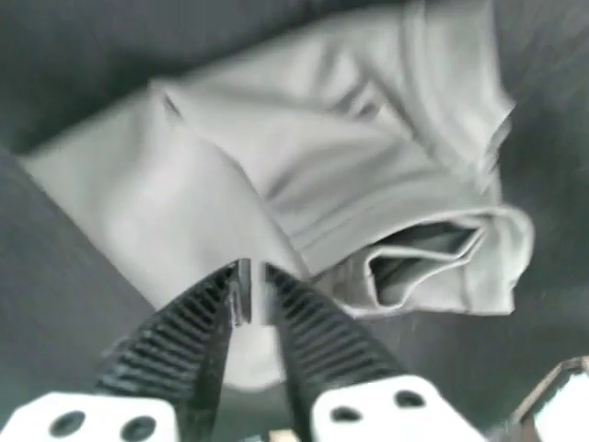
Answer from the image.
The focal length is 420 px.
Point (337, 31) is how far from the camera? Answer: ~15.4 centimeters
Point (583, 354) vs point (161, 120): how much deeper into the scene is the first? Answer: ~6.1 centimeters
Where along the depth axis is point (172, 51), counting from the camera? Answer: ~15.7 centimeters
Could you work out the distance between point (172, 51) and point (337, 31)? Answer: ~6.1 centimeters
